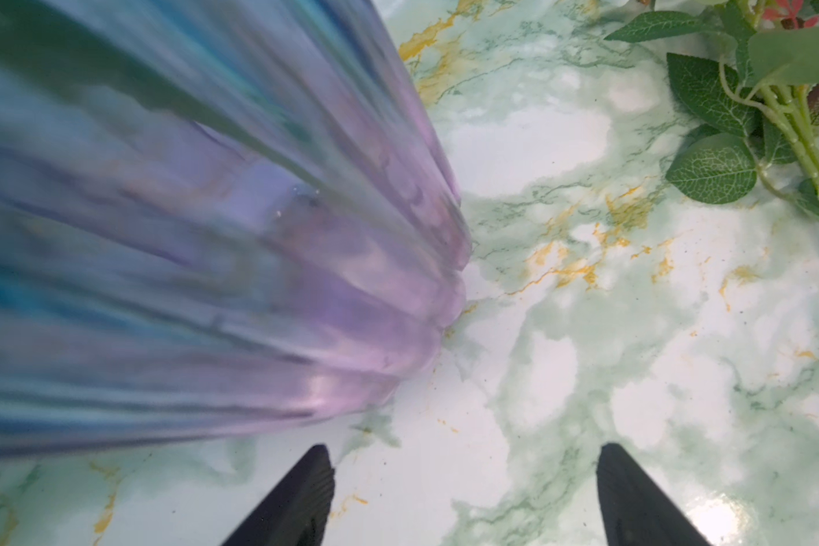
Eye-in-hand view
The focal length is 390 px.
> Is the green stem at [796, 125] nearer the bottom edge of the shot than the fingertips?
no
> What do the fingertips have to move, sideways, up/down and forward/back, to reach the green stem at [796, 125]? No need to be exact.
16 centimetres right / 5 centimetres up / 13 centimetres forward
